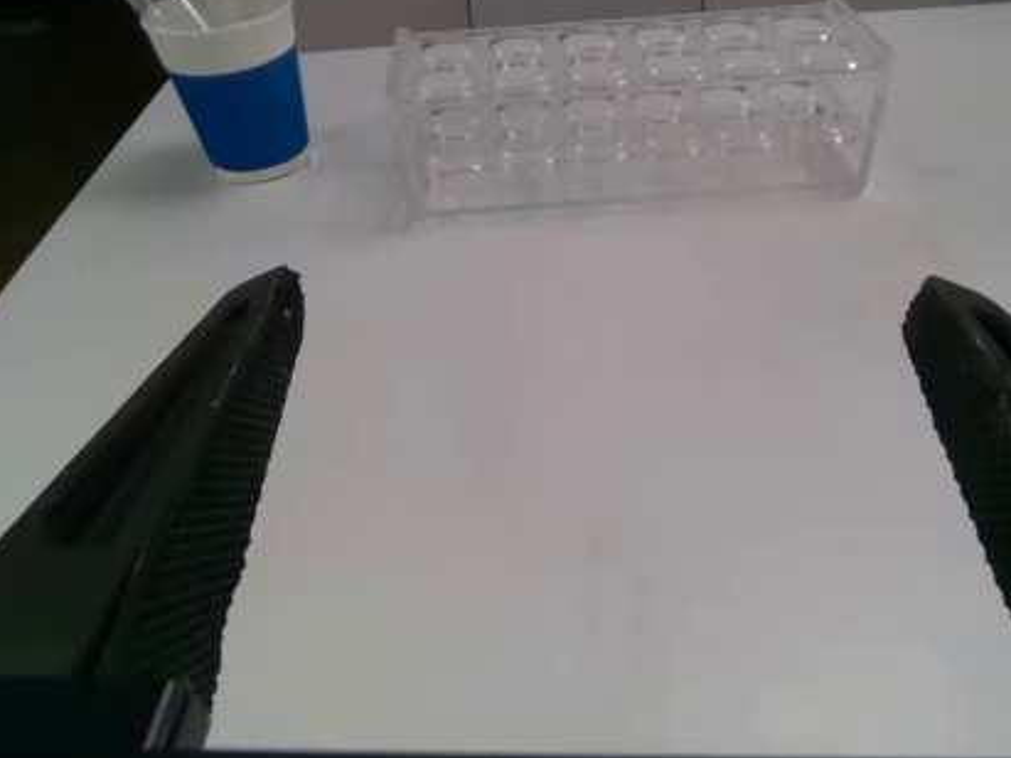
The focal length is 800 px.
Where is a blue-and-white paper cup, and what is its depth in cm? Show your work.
Location: (229, 62)
Edges: (179, 90), (299, 75)
Apparent span = sqrt((299 - 179)**2 + (90 - 75)**2) = 121 px
Actual span ~ 6.2 cm
Depth = focal length * actual span / apparent span = 800 * 6.2 / 121 = 41.0 cm
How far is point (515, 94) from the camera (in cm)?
38.3
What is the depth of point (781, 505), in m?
0.269
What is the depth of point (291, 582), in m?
0.259
